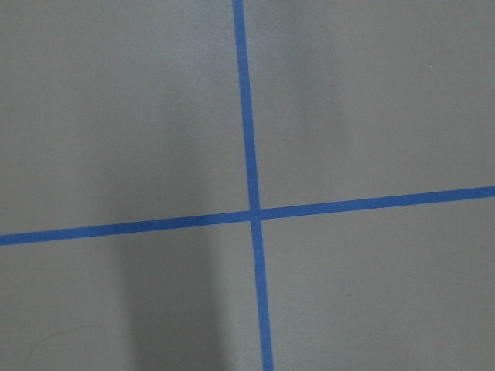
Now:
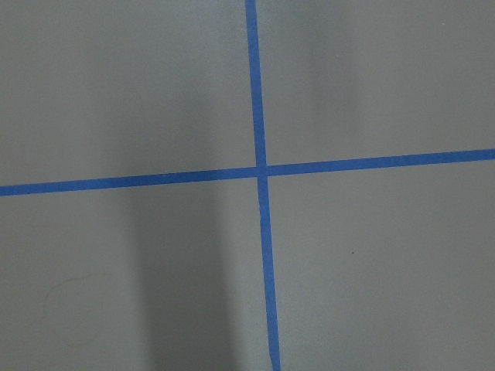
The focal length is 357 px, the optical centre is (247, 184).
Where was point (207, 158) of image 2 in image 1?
[199, 202]
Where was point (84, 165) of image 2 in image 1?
[72, 212]
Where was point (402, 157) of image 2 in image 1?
[395, 198]
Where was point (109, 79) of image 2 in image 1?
[98, 124]
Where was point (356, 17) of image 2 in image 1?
[345, 61]
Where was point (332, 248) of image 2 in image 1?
[329, 292]
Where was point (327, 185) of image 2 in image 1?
[322, 227]
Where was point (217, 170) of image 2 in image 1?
[210, 215]
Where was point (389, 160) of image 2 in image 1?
[382, 201]
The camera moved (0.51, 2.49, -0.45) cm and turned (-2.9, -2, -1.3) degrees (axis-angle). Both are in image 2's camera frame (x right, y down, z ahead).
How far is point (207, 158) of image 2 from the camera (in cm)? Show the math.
Same point in image 1: (199, 202)
Lens distortion: small
With the camera's turn undone = (199, 202) rotated by (2.9, 2, 1.3) degrees = (211, 183)
Disparity in y = 183 - 158 = 25 px
Pixels from centre = 183 - 184 = -1 px
Depth = (focal length * move down - pixels from centre * move ahead) / disparity = (357 * 2.49 - (-1) * (-0.45)) / 25 = (888.93 - 0.45) / 25 = 888.48 / 25 = 35.5 cm
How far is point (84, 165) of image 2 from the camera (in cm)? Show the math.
Same point in image 1: (72, 212)
Lens distortion: small
With the camera's turn undone = (72, 212) rotated by (2.9, 2, 1.3) degrees = (87, 190)
Disparity in y = 190 - 165 = 25 px
Pixels from centre = 190 - 184 = 6 px
Depth = (focal length * move down - pixels from centre * move ahead) / disparity = (357 * 2.49 - 6 * (-0.45)) / 25 = (888.93 - (-2.7)) / 25 = 891.63 / 25 = 35.7 cm
